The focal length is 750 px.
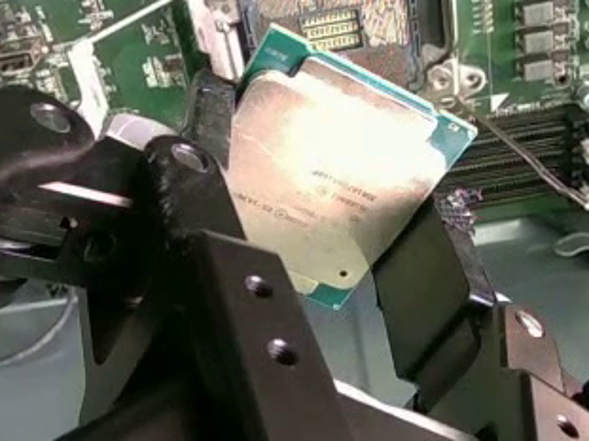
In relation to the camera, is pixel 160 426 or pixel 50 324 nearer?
pixel 160 426

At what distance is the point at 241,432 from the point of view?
2.81 inches

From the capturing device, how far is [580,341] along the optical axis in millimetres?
250

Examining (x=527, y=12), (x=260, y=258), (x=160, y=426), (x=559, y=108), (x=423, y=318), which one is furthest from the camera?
(x=559, y=108)

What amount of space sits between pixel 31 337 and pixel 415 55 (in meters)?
0.184

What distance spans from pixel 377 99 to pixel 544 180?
0.543ft

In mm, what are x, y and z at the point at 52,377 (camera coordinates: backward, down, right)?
(-274, 58, -90)

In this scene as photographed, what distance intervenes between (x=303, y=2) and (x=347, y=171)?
0.412 feet

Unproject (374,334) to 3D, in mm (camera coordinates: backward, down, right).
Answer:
(-265, 40, 28)

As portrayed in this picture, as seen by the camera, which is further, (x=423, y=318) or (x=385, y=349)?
(x=385, y=349)

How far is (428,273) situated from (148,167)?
5.7cm

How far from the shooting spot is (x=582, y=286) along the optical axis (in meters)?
0.273

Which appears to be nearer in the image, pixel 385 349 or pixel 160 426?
pixel 160 426

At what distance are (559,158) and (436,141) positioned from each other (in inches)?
6.34

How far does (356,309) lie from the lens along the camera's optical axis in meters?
0.277

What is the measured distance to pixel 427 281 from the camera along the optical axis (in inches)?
5.48

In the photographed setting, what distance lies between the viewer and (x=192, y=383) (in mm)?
81

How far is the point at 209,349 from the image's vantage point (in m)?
0.081

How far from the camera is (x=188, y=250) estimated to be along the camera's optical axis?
0.305 ft

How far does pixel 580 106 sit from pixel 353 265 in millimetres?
161

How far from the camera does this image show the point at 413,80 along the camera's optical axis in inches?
10.57

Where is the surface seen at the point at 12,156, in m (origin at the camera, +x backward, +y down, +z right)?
(-0.094, -0.008, -0.036)

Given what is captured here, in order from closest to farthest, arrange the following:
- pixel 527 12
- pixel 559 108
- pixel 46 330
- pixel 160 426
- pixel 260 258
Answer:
pixel 160 426 → pixel 260 258 → pixel 527 12 → pixel 559 108 → pixel 46 330
